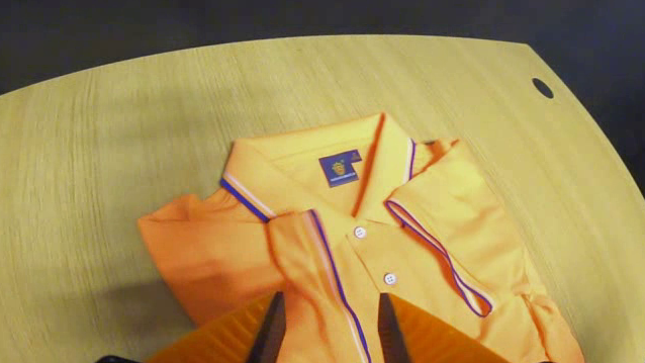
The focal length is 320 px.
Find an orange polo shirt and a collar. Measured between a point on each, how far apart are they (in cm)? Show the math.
Orange polo shirt: at (355, 213), depth ≈ 27.0 cm
Collar: at (265, 188), depth ≈ 25.6 cm
Difference across the image ≈ 7.7 cm
Depth difference = 27.0 - 25.6 = 1.4 cm
Straight-line distance = √(difference across the image² + depth difference²) = √(7.7² + 1.4²) = 7.8 cm
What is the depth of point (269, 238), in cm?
23.8
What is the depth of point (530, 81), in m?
0.499
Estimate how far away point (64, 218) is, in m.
0.199
